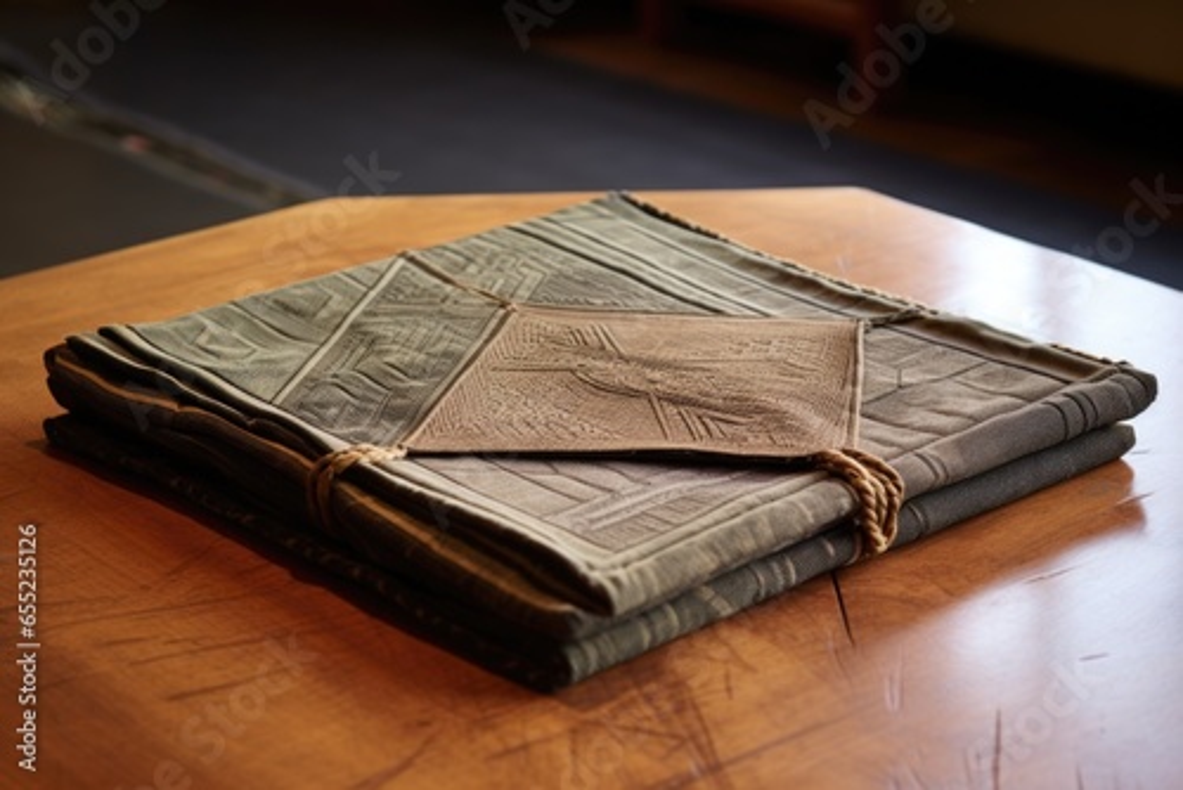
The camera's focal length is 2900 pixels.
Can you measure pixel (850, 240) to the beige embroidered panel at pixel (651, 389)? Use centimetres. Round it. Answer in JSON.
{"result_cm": 33}
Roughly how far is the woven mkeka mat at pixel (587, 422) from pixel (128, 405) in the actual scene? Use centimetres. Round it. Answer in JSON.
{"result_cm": 19}
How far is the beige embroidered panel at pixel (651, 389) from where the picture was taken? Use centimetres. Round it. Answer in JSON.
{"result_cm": 118}
